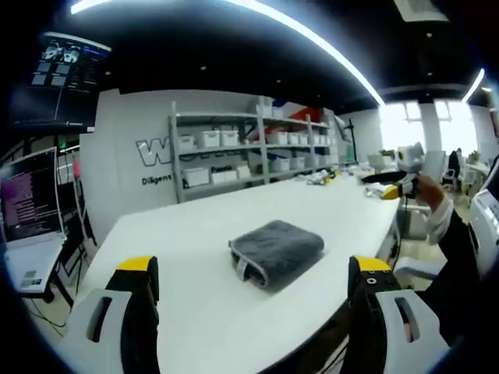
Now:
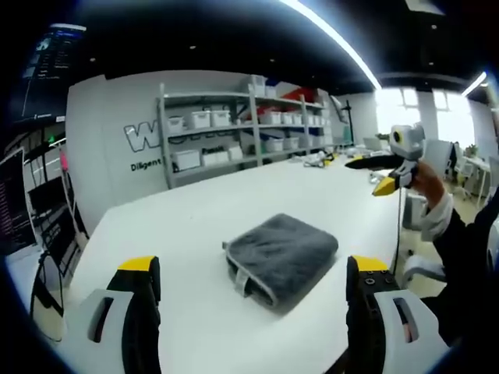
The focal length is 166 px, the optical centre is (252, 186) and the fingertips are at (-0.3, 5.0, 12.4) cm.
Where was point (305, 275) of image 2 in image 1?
[294, 262]
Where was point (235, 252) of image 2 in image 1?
[238, 246]
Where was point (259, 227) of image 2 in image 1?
[259, 229]
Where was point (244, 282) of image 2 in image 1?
[244, 267]
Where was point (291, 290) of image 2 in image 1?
[281, 272]
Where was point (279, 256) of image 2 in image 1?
[272, 248]
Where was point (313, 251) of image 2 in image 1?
[300, 245]
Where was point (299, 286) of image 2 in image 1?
[287, 269]
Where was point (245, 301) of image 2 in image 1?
[244, 283]
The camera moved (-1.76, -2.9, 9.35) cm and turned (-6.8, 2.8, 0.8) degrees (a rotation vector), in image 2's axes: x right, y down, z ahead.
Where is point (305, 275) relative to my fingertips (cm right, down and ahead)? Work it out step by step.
Match in image 1: (294, 262)
Lens distortion: too large to triangulate
Estimated depth ≈ 23.3 cm
Right of the camera ≈ 8.6 cm
Down from the camera ≈ 14.7 cm
From the fingertips = (right, down, depth) − fingertips = (8.6, 14.7, 23.3) − (-0.3, 5.0, 12.4) = (8.9, 9.7, 10.9) cm
Is that point where the fingertips would close? no
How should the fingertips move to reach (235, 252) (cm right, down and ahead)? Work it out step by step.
Match in image 1: (238, 246)
Lens distortion: small
Without the rotation = (238, 246) rotated by (6.8, -2.8, -0.8) degrees = (231, 225)
Parallax in y = 225 − 252 = -27 px
Pixels from centre = 225 − 186 = 39 px
Depth = (focal length × move down − pixels from centre × move ahead) / parallax = (166 × (-2.9) − 39 × 9.35) / (-27) = (-481.4 − 364.65) / (-27) = -846.05 / (-27) = 31.3 cm
Right of the camera ≈ -3.4 cm
Down from the camera ≈ 13.4 cm
From the fingertips = (right, down, depth) − fingertips = (-3.4, 13.4, 31.3) − (-0.3, 5.0, 12.4) = (-3.1, 8.4, 18.9) cm
Is that point where the fingertips would close? no
